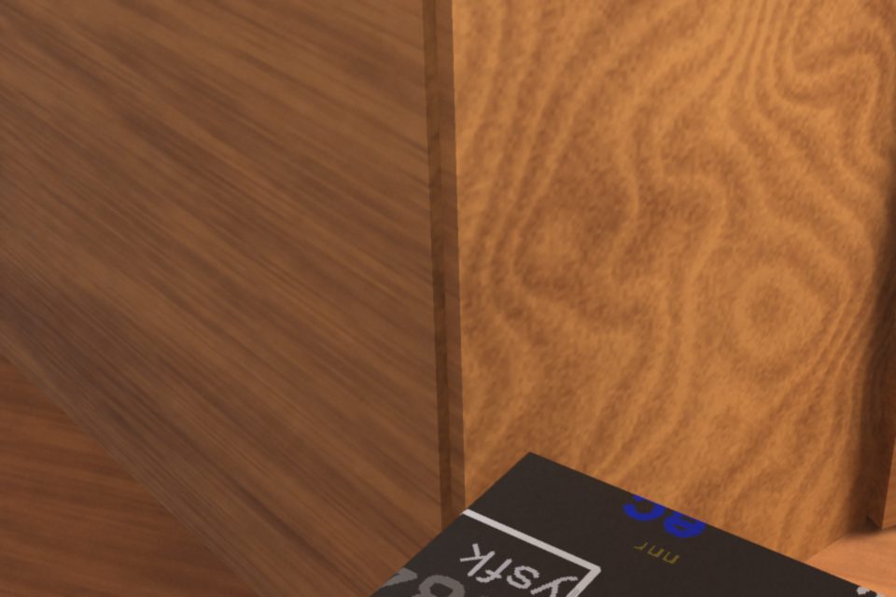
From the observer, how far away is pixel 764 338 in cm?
45.6

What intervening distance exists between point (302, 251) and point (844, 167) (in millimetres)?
154

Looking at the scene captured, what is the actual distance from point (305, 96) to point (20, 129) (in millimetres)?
192

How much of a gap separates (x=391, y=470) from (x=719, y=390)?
0.100m

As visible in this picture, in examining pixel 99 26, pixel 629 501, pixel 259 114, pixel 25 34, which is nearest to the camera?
pixel 629 501

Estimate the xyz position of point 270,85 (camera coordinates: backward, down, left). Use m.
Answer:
(-0.394, -0.053, 0.044)

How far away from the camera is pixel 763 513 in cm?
49.5

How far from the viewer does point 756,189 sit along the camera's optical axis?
42.4cm

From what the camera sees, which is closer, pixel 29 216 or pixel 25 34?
pixel 25 34

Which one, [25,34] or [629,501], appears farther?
[25,34]

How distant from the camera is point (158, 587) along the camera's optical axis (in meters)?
0.523

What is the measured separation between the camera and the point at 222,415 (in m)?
0.490

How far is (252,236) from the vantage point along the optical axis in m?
0.431

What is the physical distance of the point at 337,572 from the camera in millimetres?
464

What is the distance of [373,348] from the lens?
399mm

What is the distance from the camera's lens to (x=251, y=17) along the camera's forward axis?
1.276ft

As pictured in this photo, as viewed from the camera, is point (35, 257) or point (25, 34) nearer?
point (25, 34)

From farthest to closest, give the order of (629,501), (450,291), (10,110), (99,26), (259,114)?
(10,110) → (99,26) → (259,114) → (450,291) → (629,501)

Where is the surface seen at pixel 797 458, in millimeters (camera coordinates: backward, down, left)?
(-495, 50, -108)

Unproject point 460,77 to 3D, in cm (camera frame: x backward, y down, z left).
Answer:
(-33.9, -4.7, -0.3)

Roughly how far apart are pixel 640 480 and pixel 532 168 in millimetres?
118

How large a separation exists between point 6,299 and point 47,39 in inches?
6.05

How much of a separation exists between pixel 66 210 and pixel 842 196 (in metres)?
0.252
